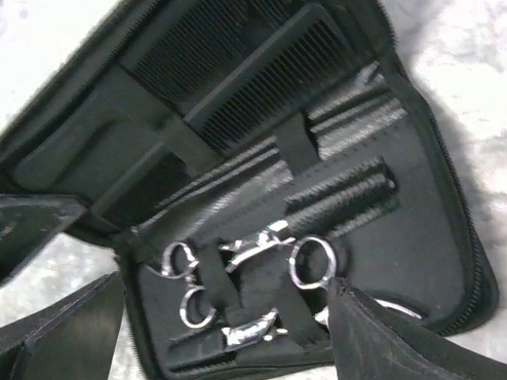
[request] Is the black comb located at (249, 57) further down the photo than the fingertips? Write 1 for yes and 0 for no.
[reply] 0
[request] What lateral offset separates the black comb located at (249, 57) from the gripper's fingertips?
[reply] Right: 10 millimeters
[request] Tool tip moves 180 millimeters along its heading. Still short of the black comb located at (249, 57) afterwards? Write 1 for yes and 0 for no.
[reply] 0
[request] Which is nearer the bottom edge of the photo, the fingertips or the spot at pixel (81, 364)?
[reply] The spot at pixel (81, 364)
